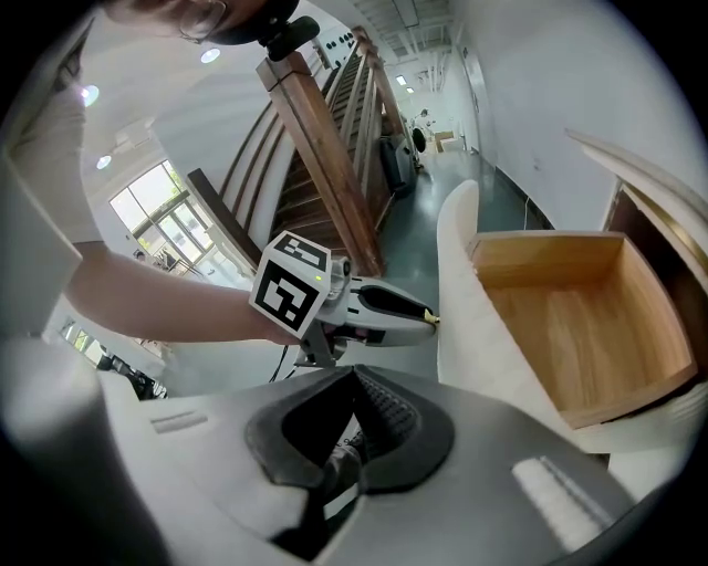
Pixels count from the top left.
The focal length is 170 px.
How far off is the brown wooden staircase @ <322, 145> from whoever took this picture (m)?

Around 0.597 metres.

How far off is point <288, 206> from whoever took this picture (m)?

Around 1.838 metres.

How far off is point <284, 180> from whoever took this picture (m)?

Around 2.003 metres.

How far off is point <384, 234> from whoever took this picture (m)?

Around 1.521 metres.

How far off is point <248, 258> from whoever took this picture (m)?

Around 1.724 metres.

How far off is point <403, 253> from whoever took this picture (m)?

Around 1.259 metres.

